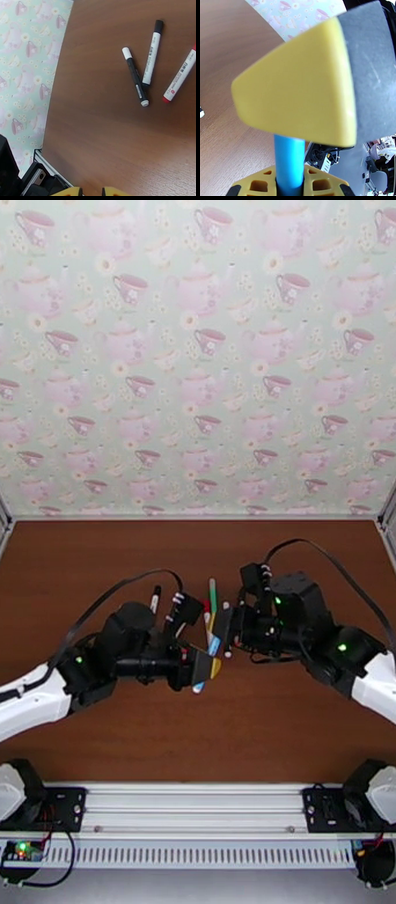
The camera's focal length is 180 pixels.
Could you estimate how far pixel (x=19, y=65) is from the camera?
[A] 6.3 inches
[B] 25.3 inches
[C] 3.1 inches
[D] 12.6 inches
B

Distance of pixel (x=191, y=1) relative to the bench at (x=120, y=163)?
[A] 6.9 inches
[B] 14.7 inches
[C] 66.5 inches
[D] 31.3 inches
B

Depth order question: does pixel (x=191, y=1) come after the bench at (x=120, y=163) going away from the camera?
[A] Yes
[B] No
B

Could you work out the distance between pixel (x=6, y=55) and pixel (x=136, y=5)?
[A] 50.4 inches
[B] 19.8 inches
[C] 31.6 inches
B

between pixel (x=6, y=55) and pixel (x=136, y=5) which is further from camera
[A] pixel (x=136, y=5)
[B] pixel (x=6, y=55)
B

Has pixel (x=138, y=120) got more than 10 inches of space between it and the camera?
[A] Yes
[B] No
A

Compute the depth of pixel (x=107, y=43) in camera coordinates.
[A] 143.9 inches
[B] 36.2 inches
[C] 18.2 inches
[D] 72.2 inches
C

